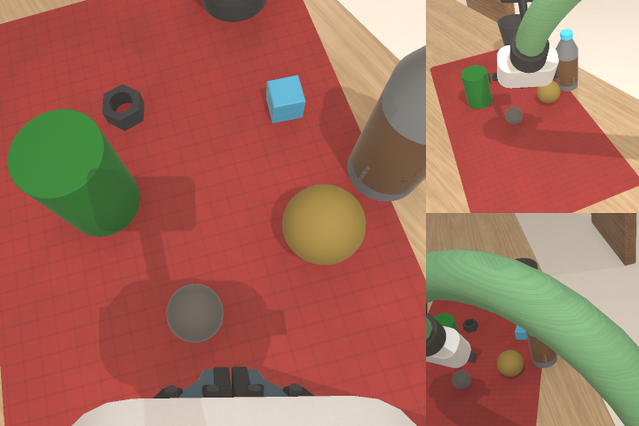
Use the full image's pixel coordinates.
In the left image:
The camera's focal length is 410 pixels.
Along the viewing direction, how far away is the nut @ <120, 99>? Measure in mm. about 361 millimetres
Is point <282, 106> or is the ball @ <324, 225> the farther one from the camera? point <282, 106>
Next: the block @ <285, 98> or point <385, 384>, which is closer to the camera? point <385, 384>
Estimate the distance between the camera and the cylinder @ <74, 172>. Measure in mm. about 248 millimetres
